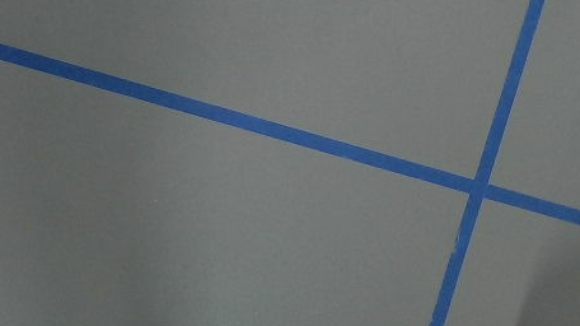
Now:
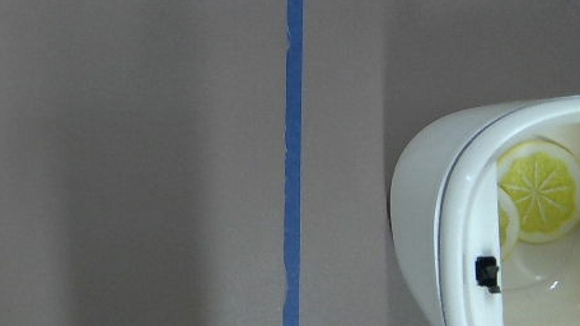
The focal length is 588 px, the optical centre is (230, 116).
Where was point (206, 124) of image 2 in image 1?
[364, 299]
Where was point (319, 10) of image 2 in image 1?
[489, 226]
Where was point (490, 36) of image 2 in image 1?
out of view
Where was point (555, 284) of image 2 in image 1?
out of view
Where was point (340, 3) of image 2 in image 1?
[508, 224]
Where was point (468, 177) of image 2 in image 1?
out of view
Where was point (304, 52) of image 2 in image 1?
[466, 259]
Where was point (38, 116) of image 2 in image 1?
[213, 253]
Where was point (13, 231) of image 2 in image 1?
out of view
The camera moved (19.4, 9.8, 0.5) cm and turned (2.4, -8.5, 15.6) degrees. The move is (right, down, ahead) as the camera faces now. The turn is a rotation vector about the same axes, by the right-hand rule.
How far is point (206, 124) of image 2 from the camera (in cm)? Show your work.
In image 1: (364, 299)
Lens distortion: small
Corrected for the turn = (364, 299) rotated by (-2.4, 8.5, -15.6) degrees = (513, 278)
Shift in x = 513 - 206 = 307 px
Pixels from centre = 513 - 230 = 283 px
Depth = (focal length * move right - pixels from centre * move ahead) / shift = (588 * 19.4 - 283 * 0.5) / 307 = (11407.2 - 141.5) / 307 = 11265.7 / 307 = 36.7 cm
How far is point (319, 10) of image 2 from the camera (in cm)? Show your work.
In image 1: (489, 226)
Lens distortion: small
Corrected for the turn = (489, 226) rotated by (-2.4, 8.5, -15.6) degrees = (629, 169)
Shift in x = 629 - 319 = 310 px
Pixels from centre = 629 - 230 = 399 px
Depth = (focal length * move right - pixels from centre * move ahead) / shift = (588 * 19.4 - 399 * 0.5) / 310 = (11407.2 - 199.5) / 310 = 11207.7 / 310 = 36.2 cm
